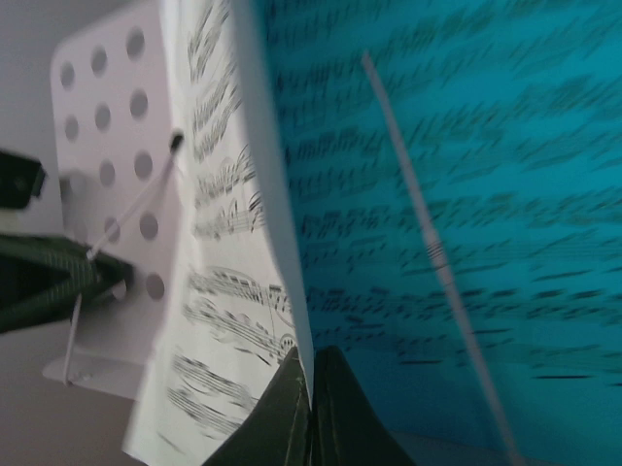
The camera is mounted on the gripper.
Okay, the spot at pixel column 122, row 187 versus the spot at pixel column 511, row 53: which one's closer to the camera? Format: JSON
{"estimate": "spot at pixel column 511, row 53"}

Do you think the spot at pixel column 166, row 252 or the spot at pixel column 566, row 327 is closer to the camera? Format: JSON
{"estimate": "spot at pixel column 566, row 327"}

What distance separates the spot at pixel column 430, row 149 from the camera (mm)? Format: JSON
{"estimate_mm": 168}

